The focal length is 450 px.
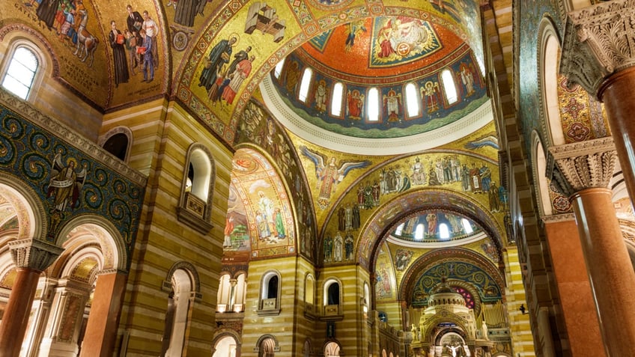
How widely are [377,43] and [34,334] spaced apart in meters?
18.4

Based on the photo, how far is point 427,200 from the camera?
23.9 m

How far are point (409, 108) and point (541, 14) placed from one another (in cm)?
1773

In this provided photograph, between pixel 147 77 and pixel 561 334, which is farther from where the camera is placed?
pixel 147 77

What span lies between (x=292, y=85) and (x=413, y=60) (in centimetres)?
633

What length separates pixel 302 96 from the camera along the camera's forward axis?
70.9ft

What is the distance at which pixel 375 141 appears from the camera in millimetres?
22969

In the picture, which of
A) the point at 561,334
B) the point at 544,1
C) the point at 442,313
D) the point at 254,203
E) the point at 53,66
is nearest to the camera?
the point at 544,1

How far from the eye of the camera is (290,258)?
20.8 metres

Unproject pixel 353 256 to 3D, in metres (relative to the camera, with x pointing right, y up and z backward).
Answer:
(1.86, -3.99, -23.03)

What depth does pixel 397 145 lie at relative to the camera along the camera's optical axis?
22844 millimetres

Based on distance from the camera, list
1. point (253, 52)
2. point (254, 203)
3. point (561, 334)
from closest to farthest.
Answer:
point (561, 334) → point (253, 52) → point (254, 203)

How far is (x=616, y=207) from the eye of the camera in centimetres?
1280

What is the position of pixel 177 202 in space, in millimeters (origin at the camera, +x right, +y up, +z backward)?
(-3764, -642, -12047)

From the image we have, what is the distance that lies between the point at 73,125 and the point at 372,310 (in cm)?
1791

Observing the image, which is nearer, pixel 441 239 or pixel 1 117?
pixel 1 117

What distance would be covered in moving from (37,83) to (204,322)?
764 cm

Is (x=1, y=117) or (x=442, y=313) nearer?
(x=1, y=117)

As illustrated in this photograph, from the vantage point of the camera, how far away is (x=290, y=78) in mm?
20734

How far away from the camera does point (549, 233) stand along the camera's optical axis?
7.25 metres

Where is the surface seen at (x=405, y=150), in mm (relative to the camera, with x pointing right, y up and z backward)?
(4430, 1395, -22625)

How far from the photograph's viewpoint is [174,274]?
12.2 m

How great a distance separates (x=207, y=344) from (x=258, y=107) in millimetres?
9732
